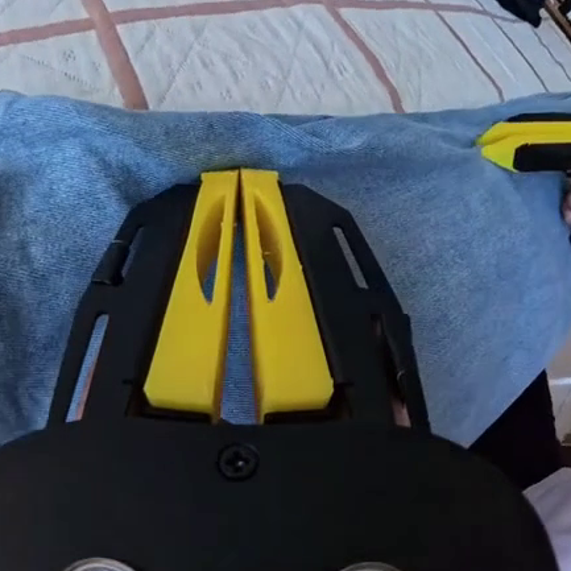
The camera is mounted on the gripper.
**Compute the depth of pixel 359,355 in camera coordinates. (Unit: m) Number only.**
0.078

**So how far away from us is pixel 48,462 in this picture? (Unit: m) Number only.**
0.050

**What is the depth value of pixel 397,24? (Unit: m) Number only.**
0.327

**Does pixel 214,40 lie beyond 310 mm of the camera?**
No

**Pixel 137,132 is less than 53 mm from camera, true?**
No

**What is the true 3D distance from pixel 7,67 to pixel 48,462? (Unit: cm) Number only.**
21.7

